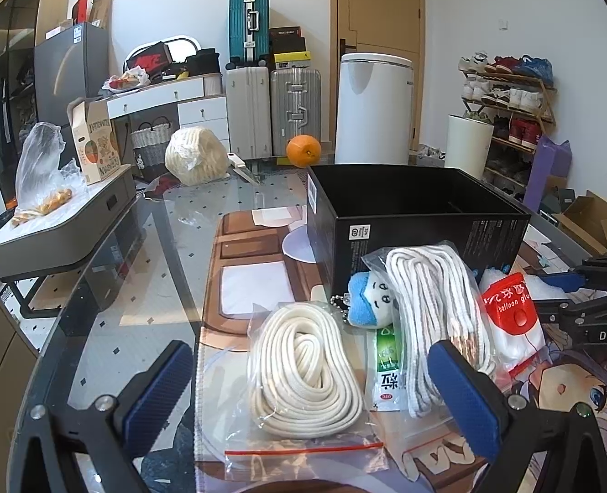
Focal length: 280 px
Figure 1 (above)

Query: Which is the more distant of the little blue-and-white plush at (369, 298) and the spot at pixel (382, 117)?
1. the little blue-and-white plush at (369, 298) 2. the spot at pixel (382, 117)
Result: 2.
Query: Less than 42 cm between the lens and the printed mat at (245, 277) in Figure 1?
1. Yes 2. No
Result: 1.
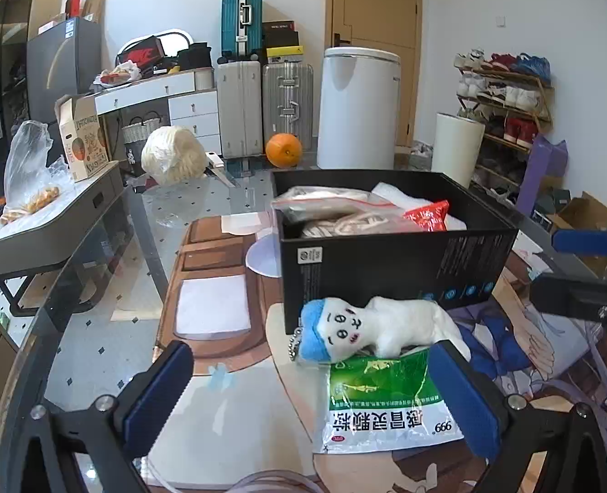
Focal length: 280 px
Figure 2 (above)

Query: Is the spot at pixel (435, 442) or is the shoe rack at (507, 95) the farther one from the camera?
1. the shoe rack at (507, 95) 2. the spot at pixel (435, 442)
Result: 1.
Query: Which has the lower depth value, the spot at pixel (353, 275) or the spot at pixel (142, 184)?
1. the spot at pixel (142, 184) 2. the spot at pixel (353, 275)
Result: 2.
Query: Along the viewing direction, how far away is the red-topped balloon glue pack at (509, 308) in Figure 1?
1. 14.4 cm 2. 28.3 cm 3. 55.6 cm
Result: 1.
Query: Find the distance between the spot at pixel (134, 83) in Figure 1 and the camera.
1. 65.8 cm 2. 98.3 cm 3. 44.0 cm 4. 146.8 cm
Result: 4.
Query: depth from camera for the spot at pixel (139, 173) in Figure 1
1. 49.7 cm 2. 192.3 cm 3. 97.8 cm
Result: 2.
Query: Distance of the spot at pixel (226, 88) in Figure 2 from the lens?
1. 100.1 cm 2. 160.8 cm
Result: 2.
